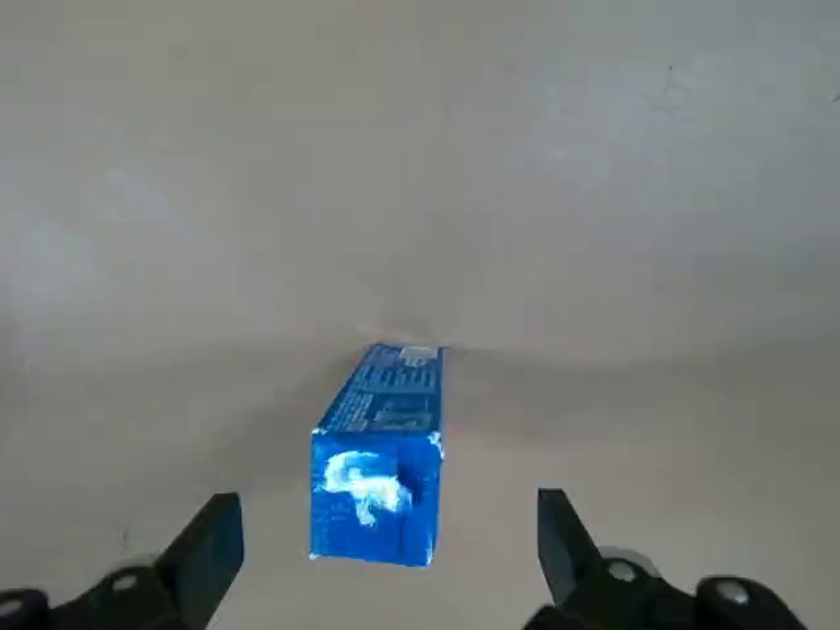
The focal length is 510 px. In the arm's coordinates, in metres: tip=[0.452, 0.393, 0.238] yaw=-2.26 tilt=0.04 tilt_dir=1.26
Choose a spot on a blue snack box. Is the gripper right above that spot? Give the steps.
Blue snack box: pixel (379, 458)
Spot straight below the gripper: (410, 413)
Gap right in the image: about -0.011 m
Gap up in the image: about -0.012 m
Image right, in the arm's axes = (cos(yaw), sin(yaw)) = (cos(-2.26), sin(-2.26)) = (-0.636, -0.772)
Image up, in the arm's axes = (-sin(yaw), cos(yaw)) = (0.772, -0.636)
Move = gap right * image right + gap up * image up = -0.011 * (-0.636, -0.772) + (-0.012) * (0.772, -0.636) = (-0.002, 0.016) m
Goal = tip + move = (0.452, 0.393) + (-0.002, 0.016) = (0.450, 0.409) m
Length of the move = sqrt((-0.002)^2 + 0.016^2) = 0.016 m
Lined up (within 0.02 m)? 0.016 < 0.02, so yes
